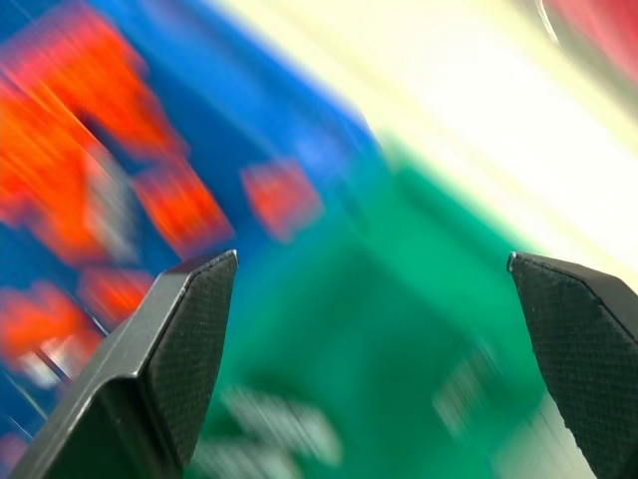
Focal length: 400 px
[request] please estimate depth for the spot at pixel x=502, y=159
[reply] 261 millimeters.
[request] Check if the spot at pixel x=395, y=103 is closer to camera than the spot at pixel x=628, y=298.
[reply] Nope.
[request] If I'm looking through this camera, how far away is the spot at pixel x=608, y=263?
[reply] 240 millimeters.
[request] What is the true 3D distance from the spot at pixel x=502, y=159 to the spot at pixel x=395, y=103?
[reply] 81 millimeters.
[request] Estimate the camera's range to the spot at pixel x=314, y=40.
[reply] 274 millimeters.
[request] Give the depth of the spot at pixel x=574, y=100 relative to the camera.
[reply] 279 millimeters.
